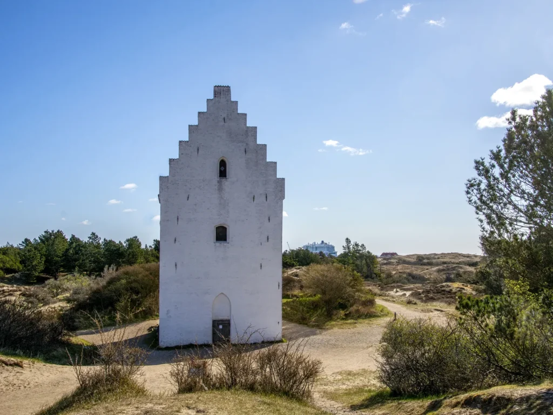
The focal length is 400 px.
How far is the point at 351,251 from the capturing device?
191 ft

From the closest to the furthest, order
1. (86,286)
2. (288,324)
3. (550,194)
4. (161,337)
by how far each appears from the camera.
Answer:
(550,194)
(161,337)
(288,324)
(86,286)

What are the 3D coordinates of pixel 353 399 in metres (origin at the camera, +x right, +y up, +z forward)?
(2.17, -5.40, 11.24)

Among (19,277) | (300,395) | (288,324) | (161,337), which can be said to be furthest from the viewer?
(19,277)

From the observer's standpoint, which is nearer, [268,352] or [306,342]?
[268,352]

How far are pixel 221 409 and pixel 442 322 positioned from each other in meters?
13.5

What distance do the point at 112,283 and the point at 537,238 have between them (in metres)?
26.8

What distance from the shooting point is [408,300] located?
1368 inches

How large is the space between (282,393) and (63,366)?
28.8 ft

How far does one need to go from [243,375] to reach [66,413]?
13.3ft

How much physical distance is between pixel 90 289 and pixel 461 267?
47061 millimetres

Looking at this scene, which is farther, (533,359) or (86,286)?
(86,286)

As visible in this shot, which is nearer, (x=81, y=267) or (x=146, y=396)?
(x=146, y=396)

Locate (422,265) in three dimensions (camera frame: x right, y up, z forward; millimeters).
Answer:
(25654, -10195, 70000)

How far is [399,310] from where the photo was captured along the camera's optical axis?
28469 mm

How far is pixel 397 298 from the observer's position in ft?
123

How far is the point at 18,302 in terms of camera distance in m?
18.8

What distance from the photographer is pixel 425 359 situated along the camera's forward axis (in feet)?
33.1

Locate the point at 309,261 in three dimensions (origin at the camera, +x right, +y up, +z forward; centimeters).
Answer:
(460, -751, 5516)

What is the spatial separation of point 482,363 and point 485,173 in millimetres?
4334

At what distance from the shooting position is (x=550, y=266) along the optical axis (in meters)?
8.07

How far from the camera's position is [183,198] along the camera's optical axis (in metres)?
19.1
